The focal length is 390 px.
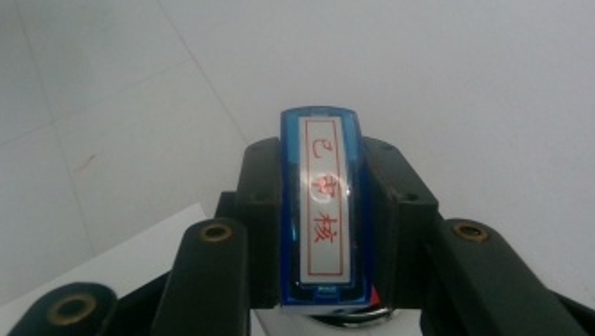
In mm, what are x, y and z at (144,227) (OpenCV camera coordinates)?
(-75, 29, 192)

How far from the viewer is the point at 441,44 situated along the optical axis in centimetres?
24.0

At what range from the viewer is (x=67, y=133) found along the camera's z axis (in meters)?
0.220

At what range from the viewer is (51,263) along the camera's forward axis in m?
0.185

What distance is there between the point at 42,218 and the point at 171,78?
0.106 metres

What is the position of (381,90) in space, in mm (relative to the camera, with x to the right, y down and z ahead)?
(49, -45, 225)

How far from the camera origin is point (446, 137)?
0.209m

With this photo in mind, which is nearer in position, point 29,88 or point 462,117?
point 462,117

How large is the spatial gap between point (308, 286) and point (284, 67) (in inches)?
7.02

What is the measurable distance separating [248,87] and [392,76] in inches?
3.35

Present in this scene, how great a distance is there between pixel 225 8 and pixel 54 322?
0.250m

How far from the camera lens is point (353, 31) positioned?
9.79 inches

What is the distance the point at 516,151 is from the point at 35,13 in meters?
0.329

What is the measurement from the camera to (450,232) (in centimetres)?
7.1

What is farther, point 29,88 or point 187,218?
point 29,88

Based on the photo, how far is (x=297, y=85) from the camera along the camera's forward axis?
0.755 ft

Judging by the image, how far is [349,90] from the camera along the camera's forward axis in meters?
0.226

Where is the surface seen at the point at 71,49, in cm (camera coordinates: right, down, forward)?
(-15.3, -8.0, 25.3)

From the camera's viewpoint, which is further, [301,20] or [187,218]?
[301,20]

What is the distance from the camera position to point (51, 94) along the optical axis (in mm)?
235

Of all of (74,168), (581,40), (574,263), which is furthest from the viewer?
(581,40)

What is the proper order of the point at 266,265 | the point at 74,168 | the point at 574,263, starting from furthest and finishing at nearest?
1. the point at 74,168
2. the point at 574,263
3. the point at 266,265
